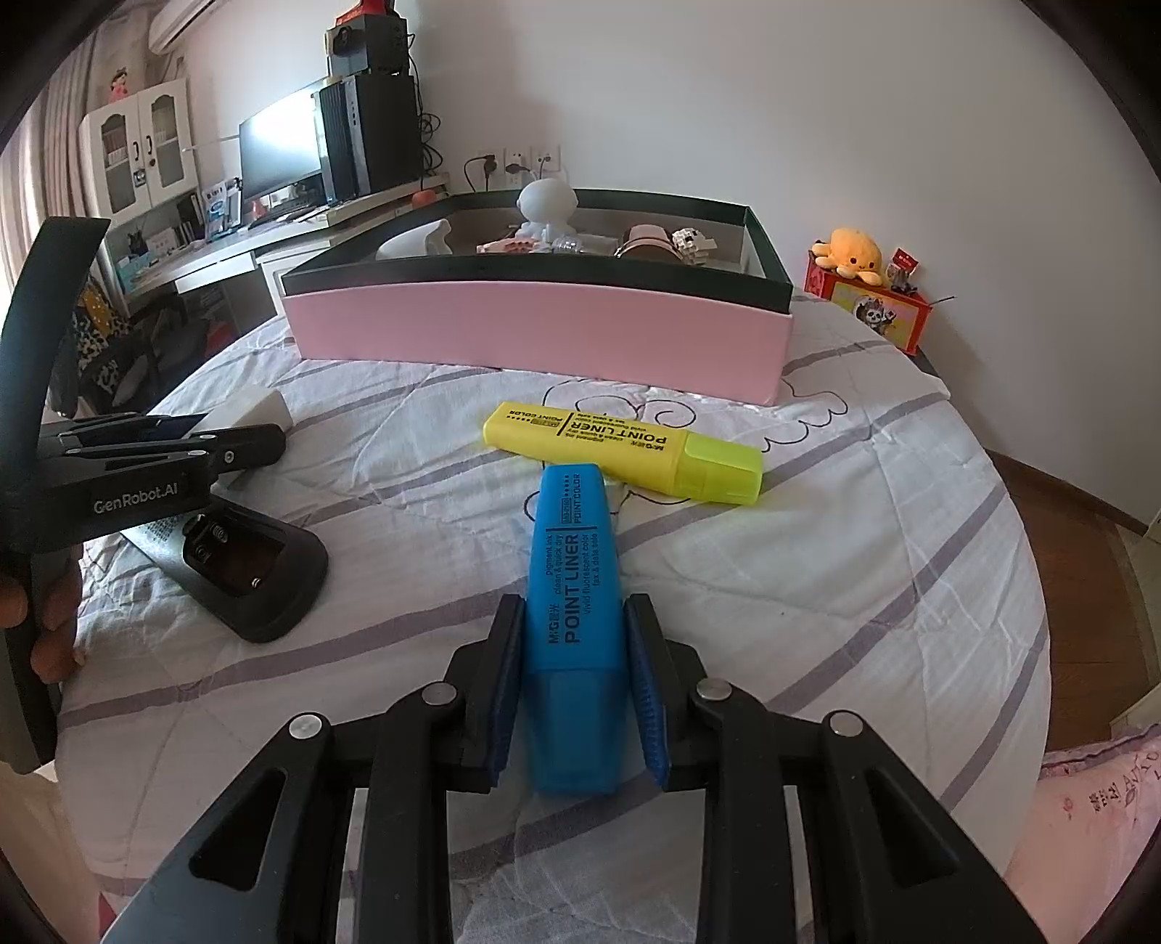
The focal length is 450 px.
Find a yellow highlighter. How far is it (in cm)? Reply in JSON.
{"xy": [679, 463], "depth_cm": 14.1}
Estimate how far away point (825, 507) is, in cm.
14.2
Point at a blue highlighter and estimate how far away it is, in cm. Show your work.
Position in the image: (574, 630)
Endpoints: (524, 628), (623, 628)
Apparent size = 623 - 524 = 99 px
True size ≈ 2.4 cm
Distance from the camera = focal length * true size / apparent size = 450 * 2.4 / 99 = 10.9 cm
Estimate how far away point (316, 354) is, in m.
0.24
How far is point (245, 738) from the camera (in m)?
0.09
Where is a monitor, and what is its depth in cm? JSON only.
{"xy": [268, 171], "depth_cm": 98.0}
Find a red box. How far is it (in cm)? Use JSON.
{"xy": [897, 316], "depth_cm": 84.2}
